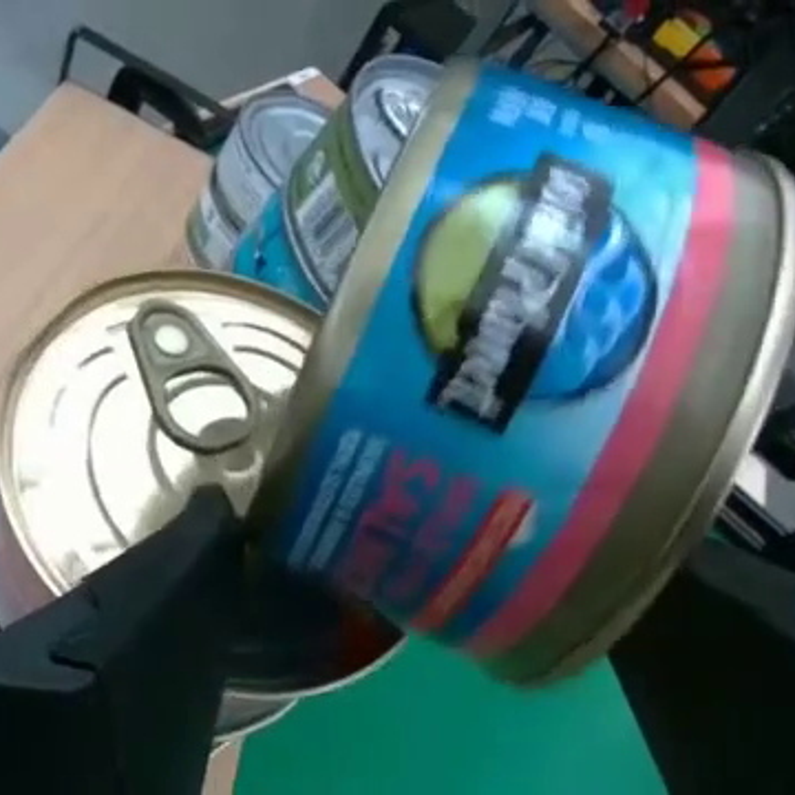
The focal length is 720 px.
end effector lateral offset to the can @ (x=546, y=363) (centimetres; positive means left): -1.2
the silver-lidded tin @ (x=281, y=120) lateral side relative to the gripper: left
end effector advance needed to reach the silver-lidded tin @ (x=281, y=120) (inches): 10.0
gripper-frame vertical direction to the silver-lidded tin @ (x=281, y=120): up
